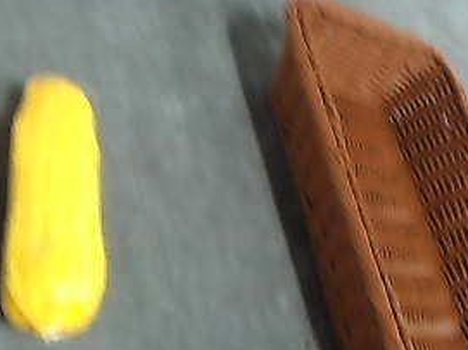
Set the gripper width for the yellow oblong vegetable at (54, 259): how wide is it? approx. 4 cm
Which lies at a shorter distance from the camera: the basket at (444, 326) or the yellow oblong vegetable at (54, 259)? the yellow oblong vegetable
